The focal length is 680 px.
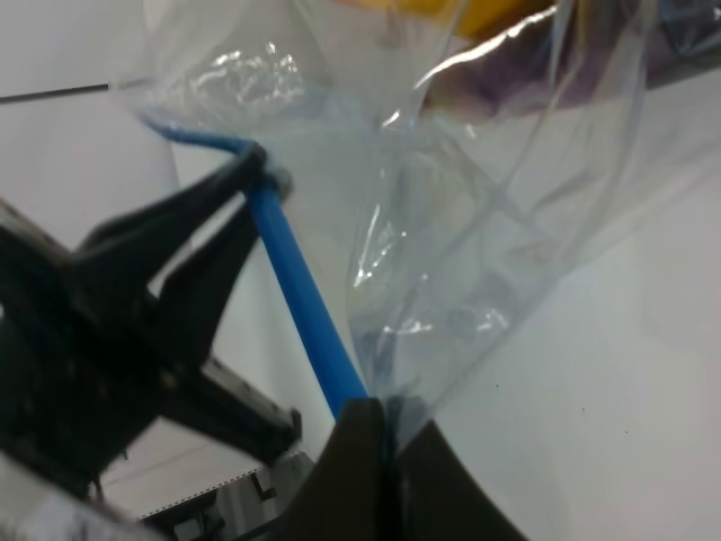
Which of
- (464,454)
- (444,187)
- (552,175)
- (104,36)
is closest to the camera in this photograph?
(552,175)

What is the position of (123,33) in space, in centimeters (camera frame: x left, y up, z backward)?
(23.0, 23.6, -67.1)

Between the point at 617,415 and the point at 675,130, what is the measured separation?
0.11 meters

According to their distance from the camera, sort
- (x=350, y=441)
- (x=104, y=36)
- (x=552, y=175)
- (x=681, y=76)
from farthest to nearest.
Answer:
(x=104, y=36)
(x=552, y=175)
(x=681, y=76)
(x=350, y=441)

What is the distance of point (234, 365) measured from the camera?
2.282ft

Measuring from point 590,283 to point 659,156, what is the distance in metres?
0.06

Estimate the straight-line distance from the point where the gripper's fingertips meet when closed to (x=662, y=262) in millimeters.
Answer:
146

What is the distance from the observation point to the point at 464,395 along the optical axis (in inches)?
13.50

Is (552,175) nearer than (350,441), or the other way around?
(350,441)

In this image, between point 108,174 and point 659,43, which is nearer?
point 659,43

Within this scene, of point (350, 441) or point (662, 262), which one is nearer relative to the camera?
point (350, 441)

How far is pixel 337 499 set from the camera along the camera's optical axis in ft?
0.28

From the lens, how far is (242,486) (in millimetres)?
2502

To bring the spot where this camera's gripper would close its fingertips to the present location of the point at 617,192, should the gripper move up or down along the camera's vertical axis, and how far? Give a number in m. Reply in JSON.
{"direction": "up", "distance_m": 0.059}

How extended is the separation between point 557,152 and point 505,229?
4.2cm

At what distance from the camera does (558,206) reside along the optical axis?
9.98 inches

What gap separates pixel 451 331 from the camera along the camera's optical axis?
1.042ft

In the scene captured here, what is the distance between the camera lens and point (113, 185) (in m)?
0.71

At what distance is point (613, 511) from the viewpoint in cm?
27.3

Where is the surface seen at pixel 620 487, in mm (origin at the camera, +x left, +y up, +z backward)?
(-102, -83, -267)

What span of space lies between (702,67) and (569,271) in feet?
0.29

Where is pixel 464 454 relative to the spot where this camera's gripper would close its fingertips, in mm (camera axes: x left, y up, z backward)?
(-51, -64, -238)

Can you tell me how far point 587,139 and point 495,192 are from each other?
2.02 inches

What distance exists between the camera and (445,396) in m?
0.35

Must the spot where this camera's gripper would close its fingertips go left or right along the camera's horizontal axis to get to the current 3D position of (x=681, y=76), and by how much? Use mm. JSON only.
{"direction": "right", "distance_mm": 90}

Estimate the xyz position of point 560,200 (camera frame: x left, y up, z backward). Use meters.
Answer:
(-0.075, 0.028, -0.252)

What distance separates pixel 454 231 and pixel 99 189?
51.3 cm
